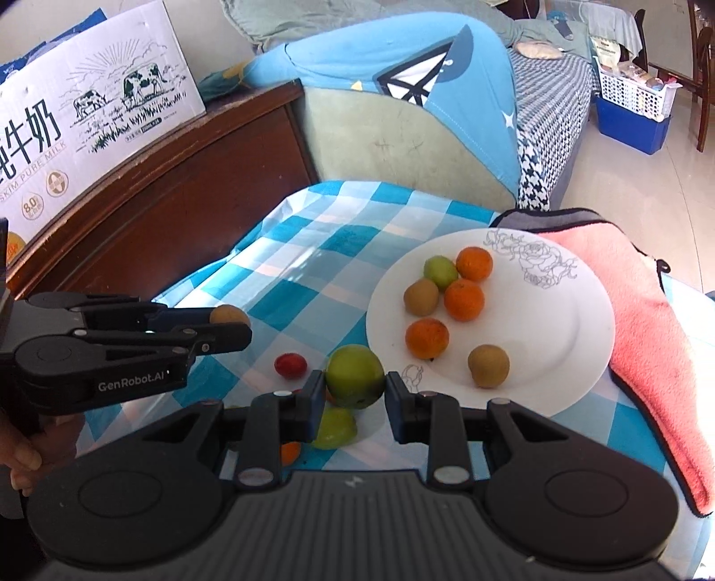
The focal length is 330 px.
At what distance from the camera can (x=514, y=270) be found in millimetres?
277

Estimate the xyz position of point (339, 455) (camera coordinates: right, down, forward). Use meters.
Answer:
(-0.009, 0.104, 0.207)

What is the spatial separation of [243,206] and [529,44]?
1.467 m

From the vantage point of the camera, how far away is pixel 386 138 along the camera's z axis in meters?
0.398

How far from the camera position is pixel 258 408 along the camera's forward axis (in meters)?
0.084

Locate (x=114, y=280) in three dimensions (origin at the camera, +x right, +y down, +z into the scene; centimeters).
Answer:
(-27.9, -2.3, 31.6)

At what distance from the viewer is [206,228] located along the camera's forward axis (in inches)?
15.79

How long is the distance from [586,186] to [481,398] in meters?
1.100

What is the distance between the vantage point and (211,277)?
0.409 m

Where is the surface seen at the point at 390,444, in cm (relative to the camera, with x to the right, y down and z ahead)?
(2.5, 9.5, 20.4)

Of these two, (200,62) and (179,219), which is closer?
(179,219)

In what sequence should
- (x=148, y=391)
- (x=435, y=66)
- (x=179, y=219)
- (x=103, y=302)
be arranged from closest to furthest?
(x=148, y=391) → (x=103, y=302) → (x=435, y=66) → (x=179, y=219)

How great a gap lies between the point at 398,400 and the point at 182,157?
1.195ft

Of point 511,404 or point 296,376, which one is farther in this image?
point 296,376

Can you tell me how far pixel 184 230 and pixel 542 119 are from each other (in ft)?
2.100

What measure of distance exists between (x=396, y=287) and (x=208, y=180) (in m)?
0.276

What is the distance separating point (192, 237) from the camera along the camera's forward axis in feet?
1.275

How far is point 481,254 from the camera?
266 mm

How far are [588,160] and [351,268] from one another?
4.193ft

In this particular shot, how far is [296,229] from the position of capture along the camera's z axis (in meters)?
0.440

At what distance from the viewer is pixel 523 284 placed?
0.865 feet

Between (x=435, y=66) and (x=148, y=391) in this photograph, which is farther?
(x=435, y=66)

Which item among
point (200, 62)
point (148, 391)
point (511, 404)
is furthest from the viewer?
point (200, 62)
